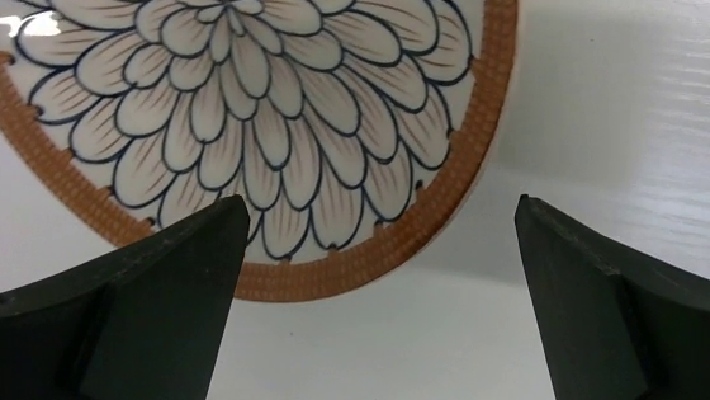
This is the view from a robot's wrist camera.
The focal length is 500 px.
Please say if the plate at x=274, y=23 is on the left or right of the tool.
=> left
How far must the end effector move forward until its tips are level with the plate? Give it in meters.
=> approximately 0.058m
